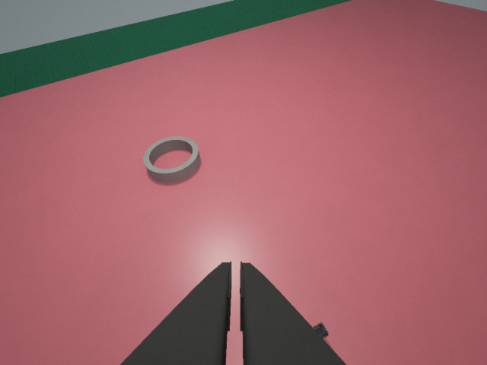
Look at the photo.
L/R of the roll of tape at column 169, row 147 w.r.t. gripper:
left
end effector to the roll of tape at column 169, row 147 axial (cm):
37.3
left or right from the jaws to the spot at pixel column 94, row 214:
left
L/R offset from the fingertips to the spot at pixel column 183, row 226 (cm; positive means right):
-8.0
forward gap from the fingertips along the gripper's axis to the spot at pixel column 131, row 237 (cm):
23.1
forward fingertip travel left to the spot at pixel column 183, row 226 (cm):
24.1
the spot at pixel column 94, row 214 ahead of fingertips along the gripper's axis (cm):
27.0
lateral correction for the spot at pixel column 131, row 237:
left
